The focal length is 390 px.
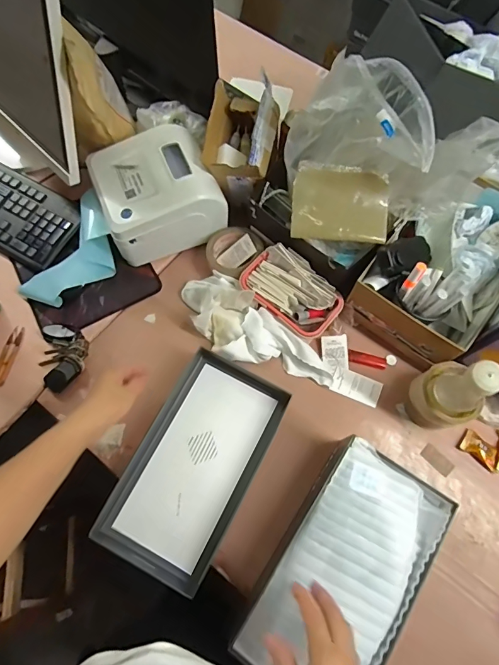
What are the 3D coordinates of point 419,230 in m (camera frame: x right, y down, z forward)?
(0.284, -0.171, 0.655)

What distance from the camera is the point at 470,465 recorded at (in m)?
0.605

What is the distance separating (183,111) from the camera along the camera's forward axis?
0.731 metres

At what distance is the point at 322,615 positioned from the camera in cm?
39.6

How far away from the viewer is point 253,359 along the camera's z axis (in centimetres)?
64.7

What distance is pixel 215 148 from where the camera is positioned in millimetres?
647

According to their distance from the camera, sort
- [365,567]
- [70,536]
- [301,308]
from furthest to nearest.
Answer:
[70,536] > [301,308] > [365,567]

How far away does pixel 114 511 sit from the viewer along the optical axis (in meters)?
0.564

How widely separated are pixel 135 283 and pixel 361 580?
568mm

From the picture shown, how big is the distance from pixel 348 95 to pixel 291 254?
9.16 inches

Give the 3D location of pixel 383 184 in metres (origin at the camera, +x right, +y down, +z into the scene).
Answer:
(0.199, -0.219, 0.583)

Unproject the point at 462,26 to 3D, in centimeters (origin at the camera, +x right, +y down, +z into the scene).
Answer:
(29.4, -42.2, 54.1)

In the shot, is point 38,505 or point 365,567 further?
point 365,567

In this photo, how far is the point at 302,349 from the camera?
2.066 feet

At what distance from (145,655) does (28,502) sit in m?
0.195

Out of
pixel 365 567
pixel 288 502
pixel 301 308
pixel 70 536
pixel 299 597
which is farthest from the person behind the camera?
pixel 70 536

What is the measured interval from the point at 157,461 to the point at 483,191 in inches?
27.65

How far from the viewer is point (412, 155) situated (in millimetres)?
522

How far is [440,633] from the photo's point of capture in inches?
21.06

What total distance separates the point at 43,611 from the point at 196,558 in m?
0.806

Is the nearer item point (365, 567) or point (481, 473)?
point (365, 567)

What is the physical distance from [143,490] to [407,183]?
61.5 centimetres

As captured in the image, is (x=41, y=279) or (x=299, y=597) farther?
(x=41, y=279)
